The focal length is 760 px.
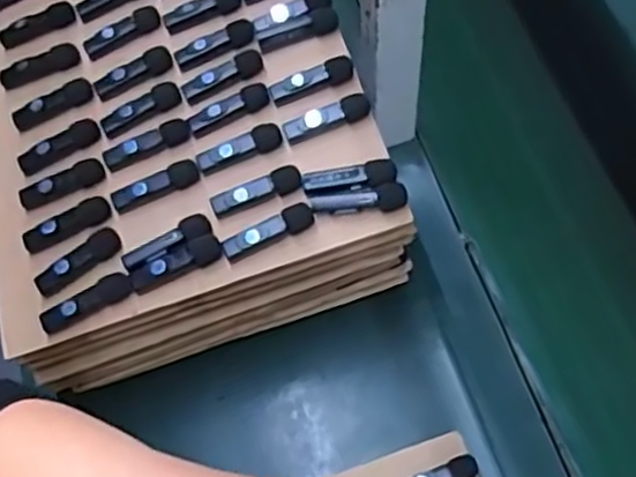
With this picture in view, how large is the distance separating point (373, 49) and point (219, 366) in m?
0.29

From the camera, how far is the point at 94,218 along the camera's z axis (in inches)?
21.97

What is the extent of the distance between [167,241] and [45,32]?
0.24 metres

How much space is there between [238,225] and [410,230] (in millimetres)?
122

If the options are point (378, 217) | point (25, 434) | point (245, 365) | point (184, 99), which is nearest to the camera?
point (25, 434)

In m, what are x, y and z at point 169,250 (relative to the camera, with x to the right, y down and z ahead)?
(-0.103, 0.008, 0.530)

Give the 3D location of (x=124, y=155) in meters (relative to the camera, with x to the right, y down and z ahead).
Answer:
(-0.145, -0.062, 0.571)

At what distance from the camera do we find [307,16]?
58.8cm

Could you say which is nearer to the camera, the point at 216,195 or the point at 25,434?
the point at 25,434

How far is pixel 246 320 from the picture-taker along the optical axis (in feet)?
2.04

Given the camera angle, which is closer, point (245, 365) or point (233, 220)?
point (233, 220)

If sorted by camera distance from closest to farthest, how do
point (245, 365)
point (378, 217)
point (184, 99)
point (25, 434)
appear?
point (25, 434) → point (378, 217) → point (184, 99) → point (245, 365)

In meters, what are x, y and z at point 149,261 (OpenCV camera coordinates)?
(-0.116, 0.016, 0.525)

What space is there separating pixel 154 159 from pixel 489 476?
0.37m

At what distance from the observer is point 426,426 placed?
0.64m

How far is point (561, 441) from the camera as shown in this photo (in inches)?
23.97

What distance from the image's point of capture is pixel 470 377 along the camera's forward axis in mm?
644

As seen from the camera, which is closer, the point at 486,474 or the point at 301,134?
the point at 301,134

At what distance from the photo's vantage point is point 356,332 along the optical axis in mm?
658

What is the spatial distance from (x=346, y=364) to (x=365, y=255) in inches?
5.21

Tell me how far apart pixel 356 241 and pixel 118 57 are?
0.26 m

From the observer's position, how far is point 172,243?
1.742 ft

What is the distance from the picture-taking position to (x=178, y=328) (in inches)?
22.93
